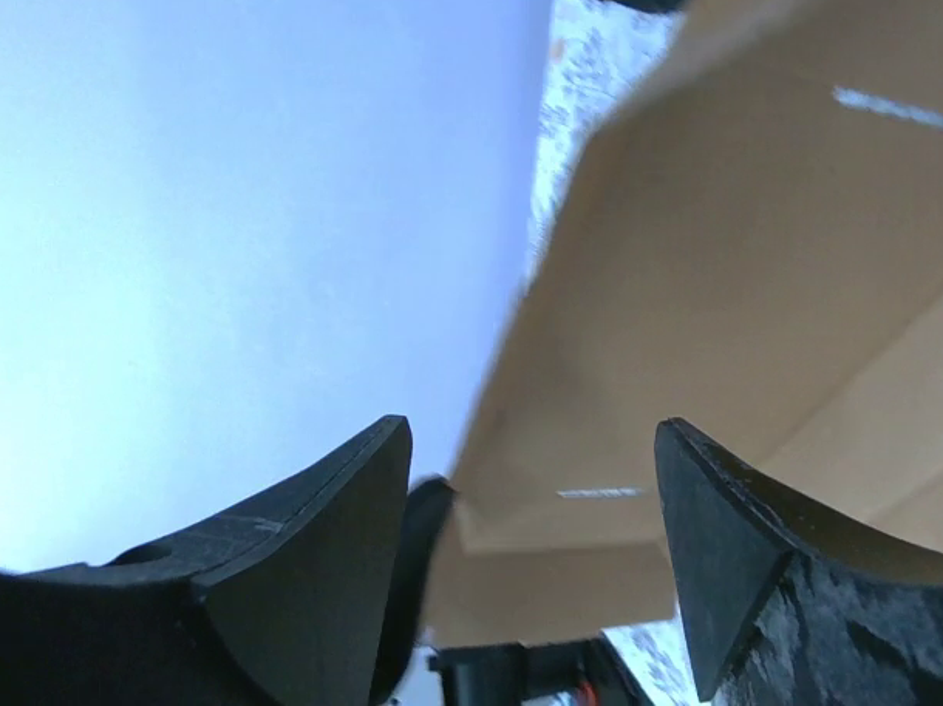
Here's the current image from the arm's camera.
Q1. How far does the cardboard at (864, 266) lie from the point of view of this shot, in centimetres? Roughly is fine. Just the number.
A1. 27

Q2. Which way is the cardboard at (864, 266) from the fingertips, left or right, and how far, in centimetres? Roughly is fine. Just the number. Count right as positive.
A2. 13

